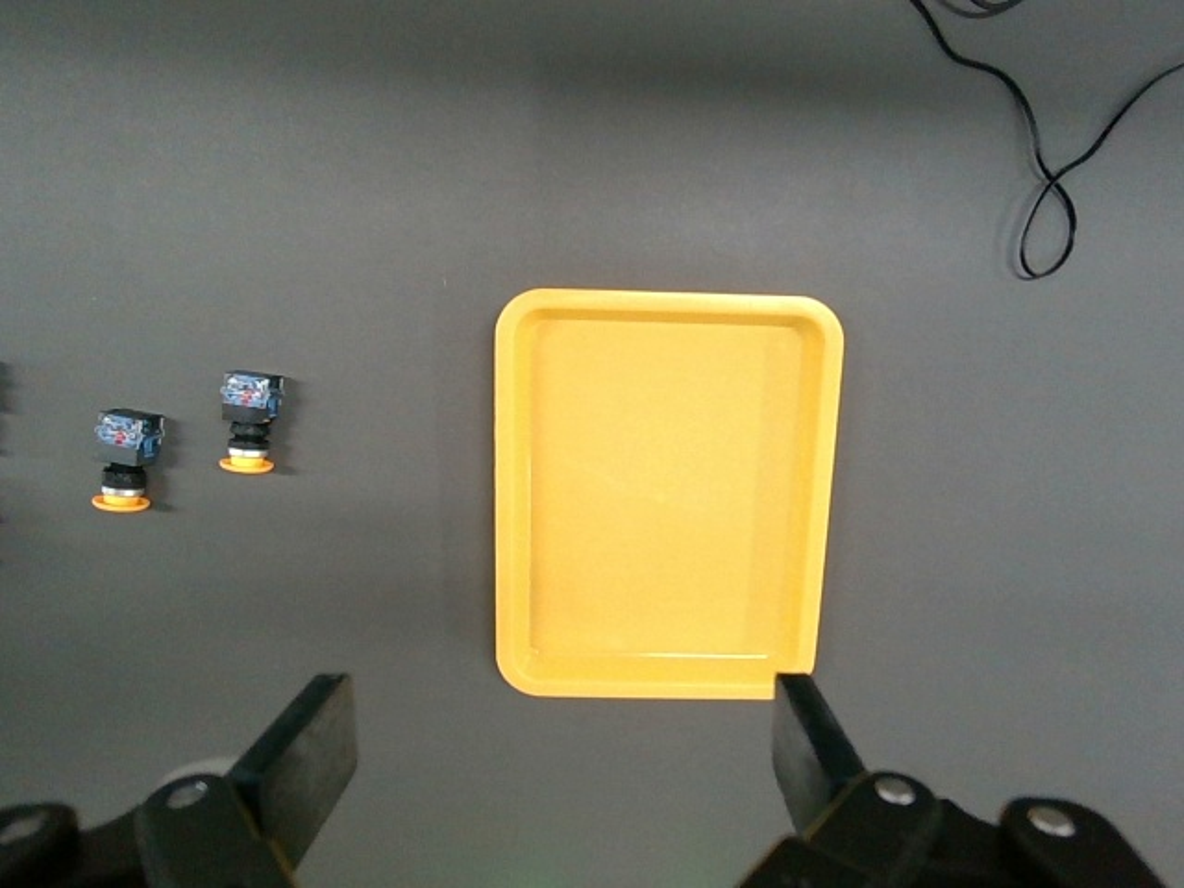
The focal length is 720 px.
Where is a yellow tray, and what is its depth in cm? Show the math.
Pixel: (666, 500)
Endpoints: (663, 699), (669, 294)
Apparent size = √((669 − 663)² + (699 − 294)²) = 405 px
Actual size ≈ 33.5 cm
Depth = focal length × actual size ÷ apparent size = 720 × 33.5 ÷ 405 = 59.6 cm
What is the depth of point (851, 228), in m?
0.556
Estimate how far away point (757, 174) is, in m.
0.549
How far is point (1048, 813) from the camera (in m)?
0.096
